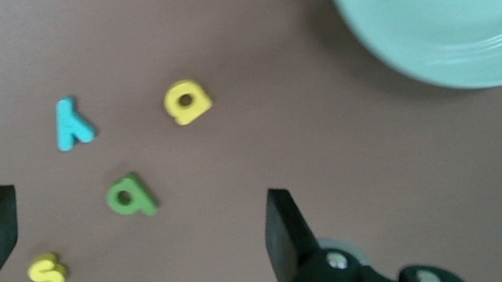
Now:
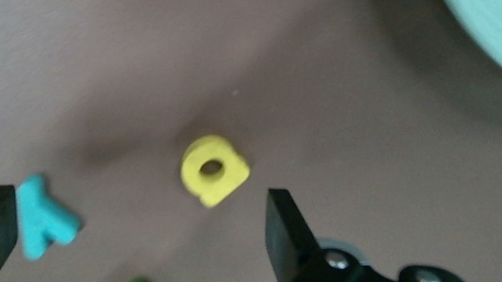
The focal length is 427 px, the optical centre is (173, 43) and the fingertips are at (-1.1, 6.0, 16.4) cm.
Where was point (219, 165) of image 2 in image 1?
[190, 99]
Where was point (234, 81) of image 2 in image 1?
[205, 45]
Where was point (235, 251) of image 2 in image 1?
[198, 158]
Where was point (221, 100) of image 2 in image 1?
[195, 56]
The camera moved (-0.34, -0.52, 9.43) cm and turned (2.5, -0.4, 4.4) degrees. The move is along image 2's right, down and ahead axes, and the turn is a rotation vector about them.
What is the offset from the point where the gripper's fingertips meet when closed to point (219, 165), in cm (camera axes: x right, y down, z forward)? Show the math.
Match in image 1: (190, 99)
Lens distortion: small
With the camera's turn undone = (190, 99) rotated by (-2.5, 0.4, -4.4) degrees = (198, 116)
Shift in y = 116 − 165 = -49 px
Pixels from centre = 116 − 43 = 73 px
Depth = (focal length × move down − pixels from centre × move ahead) ÷ shift = (427 × (-0.52) − 73 × 9.43) ÷ (-49) = (-222.04 − 688.39) ÷ (-49) = -910.43 ÷ (-49) = 18.6 cm
Right of the camera = (x − centre x) × depth ÷ focal length = (219 − 173) × 18.6 ÷ 427 = 2.0 cm
Down from the camera = (y − centre y) × depth ÷ focal length = (165 − 43) × 18.6 ÷ 427 = 5.3 cm
From the fingertips = (right, down, depth) − fingertips = (2.0, 5.3, 18.6) − (-1.1, 6.0, 16.4) = (3.1, -0.7, 2.2) cm
Between the fingers? no
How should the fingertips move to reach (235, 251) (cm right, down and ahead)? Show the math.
Match in image 1: (198, 158)
Lens distortion: small
With the camera's turn undone = (198, 158) rotated by (-2.5, 0.4, -4.4) degrees = (211, 176)
Shift in y = 176 − 251 = -75 px
Pixels from centre = 176 − 43 = 133 px
Depth = (focal length × move down − pixels from centre × move ahead) ÷ shift = (427 × (-0.52) − 133 × 9.43) ÷ (-75) = (-222.04 − 1254.19) ÷ (-75) = -1476.23 ÷ (-75) = 19.7 cm
Right of the camera ≈ 2.9 cm
Down from the camera ≈ 9.7 cm
From the fingertips = (right, down, depth) − fingertips = (2.9, 9.7, 19.7) − (-1.1, 6.0, 16.4) = (4.0, 3.7, 3.3) cm
Between the fingers? no
